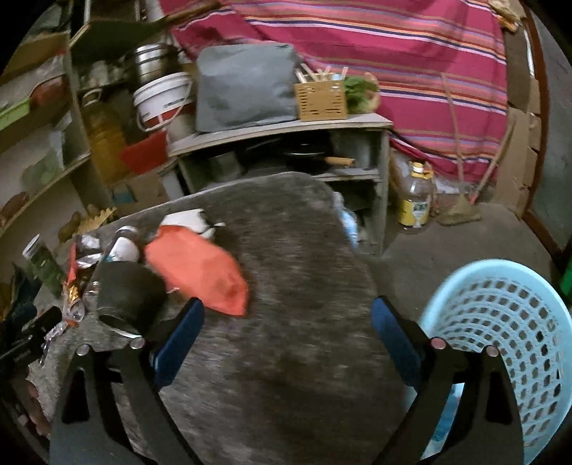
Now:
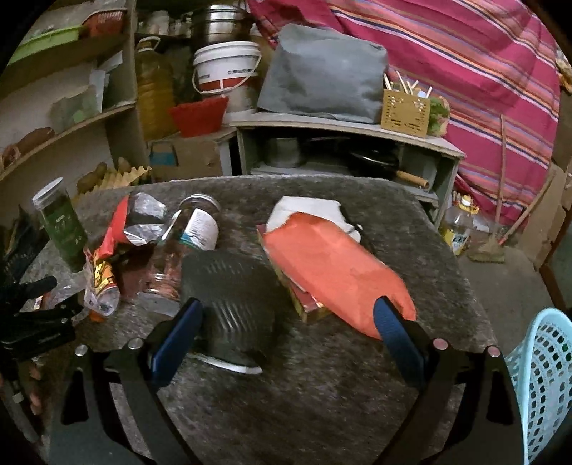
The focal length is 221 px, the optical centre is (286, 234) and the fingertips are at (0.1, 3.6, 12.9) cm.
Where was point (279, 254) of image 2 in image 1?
[154, 258]
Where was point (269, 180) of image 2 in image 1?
[184, 200]
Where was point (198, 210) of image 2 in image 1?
[120, 238]
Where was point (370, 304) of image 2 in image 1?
[207, 283]
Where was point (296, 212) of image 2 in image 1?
[164, 225]
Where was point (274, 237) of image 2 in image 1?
[151, 247]
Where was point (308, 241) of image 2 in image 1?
[173, 245]
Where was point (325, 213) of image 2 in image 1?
[188, 220]
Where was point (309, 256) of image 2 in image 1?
[174, 255]
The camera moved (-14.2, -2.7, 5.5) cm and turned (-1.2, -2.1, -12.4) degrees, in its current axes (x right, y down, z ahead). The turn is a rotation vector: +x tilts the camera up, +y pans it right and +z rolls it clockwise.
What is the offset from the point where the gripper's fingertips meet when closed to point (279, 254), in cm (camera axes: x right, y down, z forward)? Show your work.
Match in image 1: (154, 258)
Lens distortion: too large to triangulate
Estimated depth ≈ 17.3 cm
Right of the camera = (x − centre x) × depth ÷ focal length = (279 − 286) × 17.3 ÷ 221 = -0.5 cm
Down from the camera = (y − centre y) × depth ÷ focal length = (254 − 234) × 17.3 ÷ 221 = 1.6 cm
Offset = (right, down, depth) − fingertips = (-0.5, 1.6, 17.3) − (0.1, 3.6, 12.9) = (-0.6, -2.0, 4.4) cm
Between the fingers? no
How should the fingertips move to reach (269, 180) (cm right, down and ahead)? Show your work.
Match in image 1: (184, 200)
Lens distortion: too large to triangulate
Estimated depth ≈ 36.4 cm
Right of the camera ≈ -2.9 cm
Down from the camera ≈ -9.2 cm
Offset = (right, down, depth) − fingertips = (-2.9, -9.2, 36.4) − (0.1, 3.6, 12.9) = (-3.0, -12.8, 23.5) cm
Between the fingers? no
